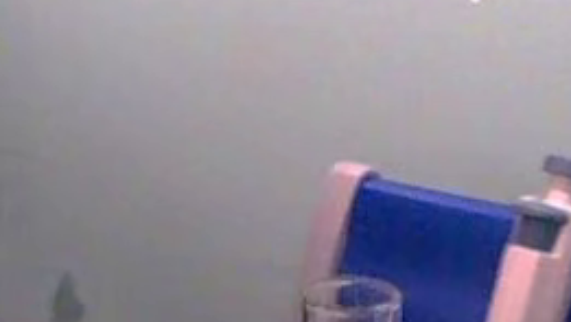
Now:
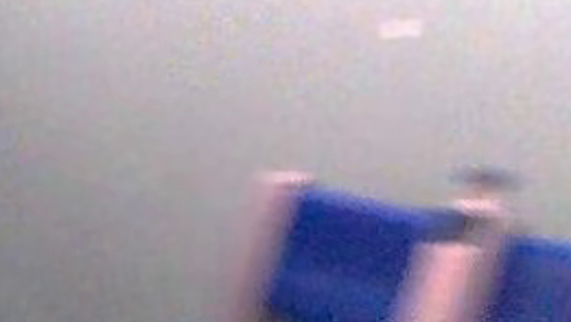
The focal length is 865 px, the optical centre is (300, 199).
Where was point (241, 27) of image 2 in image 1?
[302, 0]
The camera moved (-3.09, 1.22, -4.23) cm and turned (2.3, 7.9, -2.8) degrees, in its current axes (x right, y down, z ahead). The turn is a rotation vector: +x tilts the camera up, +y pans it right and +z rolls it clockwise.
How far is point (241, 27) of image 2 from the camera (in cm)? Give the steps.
In image 1: (302, 0)
Lens distortion: small
With the camera's turn undone = (302, 0) rotated by (-2.3, -7.9, 2.8) degrees = (191, 32)
Disparity in x = 191 − 241 = -50 px
Pixels from centre = 191 − 300 = -109 px
Depth = (focal length × move right − pixels from centre × move ahead) ÷ disparity = (865 × (-3.09) − (-109) × (-4.23)) ÷ (-50) = (-2672.85 − 461.07) ÷ (-50) = -3133.92 ÷ (-50) = 62.7 cm
